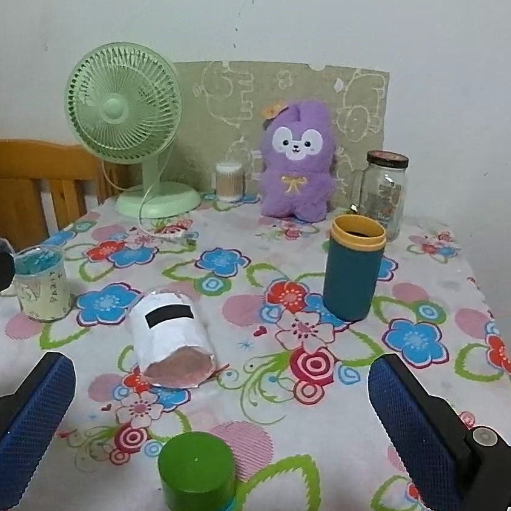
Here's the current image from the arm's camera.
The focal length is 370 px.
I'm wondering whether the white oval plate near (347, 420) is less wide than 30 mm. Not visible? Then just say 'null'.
null
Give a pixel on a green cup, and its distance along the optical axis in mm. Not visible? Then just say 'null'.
(198, 476), 203 mm
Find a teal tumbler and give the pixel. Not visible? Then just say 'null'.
(352, 267)
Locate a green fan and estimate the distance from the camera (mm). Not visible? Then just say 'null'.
(126, 125), 580 mm
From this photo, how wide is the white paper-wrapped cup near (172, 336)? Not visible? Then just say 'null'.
67 mm
